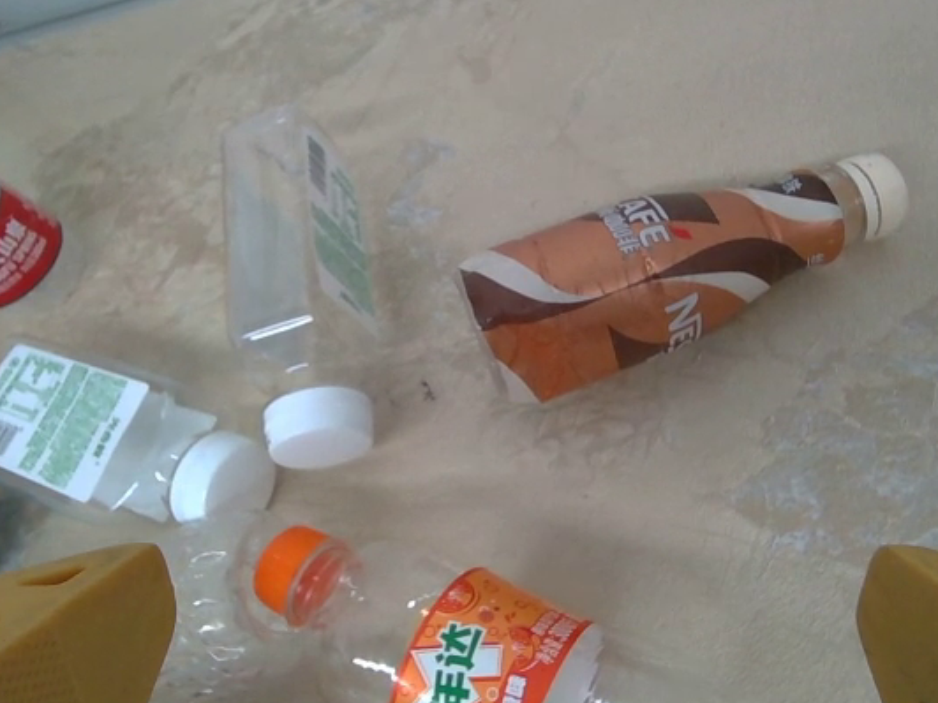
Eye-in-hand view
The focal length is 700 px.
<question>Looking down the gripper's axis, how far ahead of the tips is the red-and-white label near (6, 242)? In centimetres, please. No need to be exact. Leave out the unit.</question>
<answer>26</answer>
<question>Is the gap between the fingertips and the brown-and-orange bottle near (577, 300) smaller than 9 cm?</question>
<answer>No</answer>
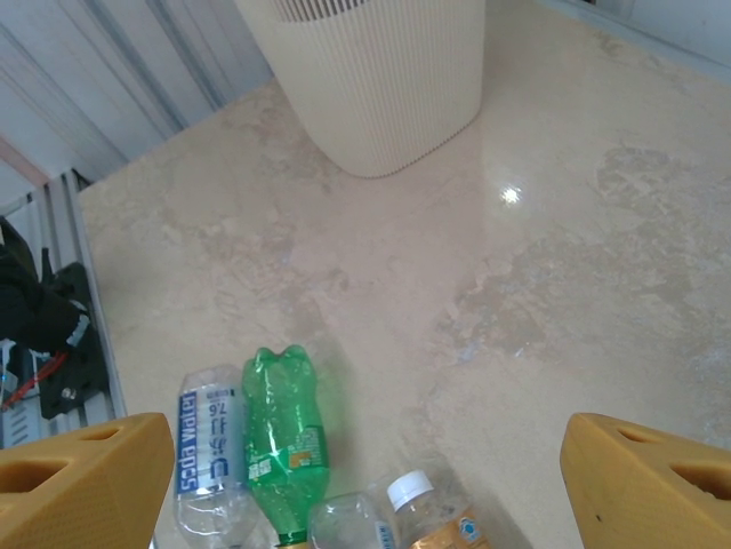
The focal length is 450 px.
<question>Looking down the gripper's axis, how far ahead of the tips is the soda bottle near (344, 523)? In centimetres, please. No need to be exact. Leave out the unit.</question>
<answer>12</answer>
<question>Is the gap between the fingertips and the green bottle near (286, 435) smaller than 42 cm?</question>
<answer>Yes</answer>
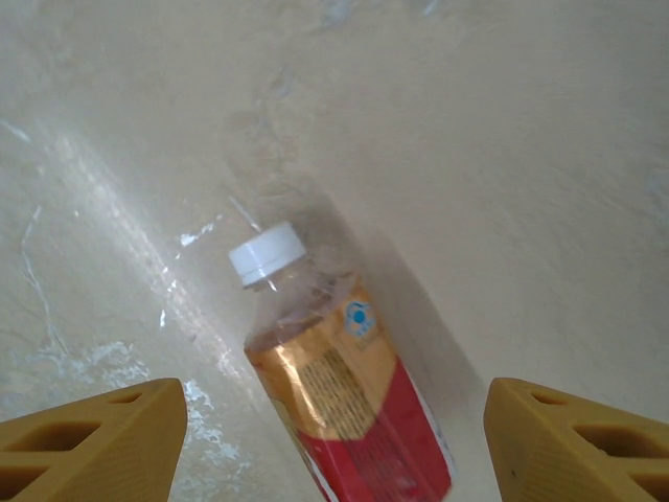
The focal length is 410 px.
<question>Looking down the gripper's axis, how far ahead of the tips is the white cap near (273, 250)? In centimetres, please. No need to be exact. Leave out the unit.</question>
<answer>8</answer>
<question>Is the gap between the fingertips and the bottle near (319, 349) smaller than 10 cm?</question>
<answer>Yes</answer>
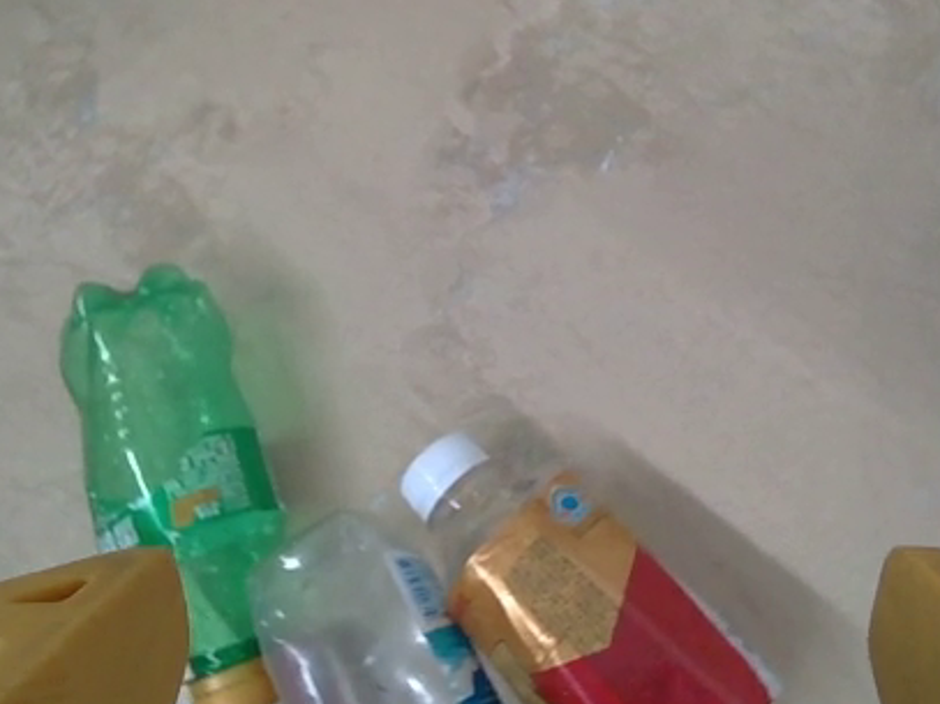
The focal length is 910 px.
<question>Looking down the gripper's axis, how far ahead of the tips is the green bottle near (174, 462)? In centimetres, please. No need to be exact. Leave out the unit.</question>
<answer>17</answer>
